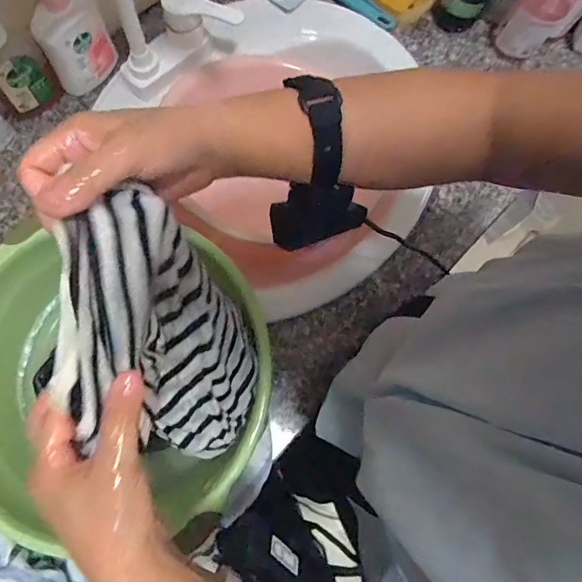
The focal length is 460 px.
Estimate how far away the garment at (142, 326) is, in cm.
34.0
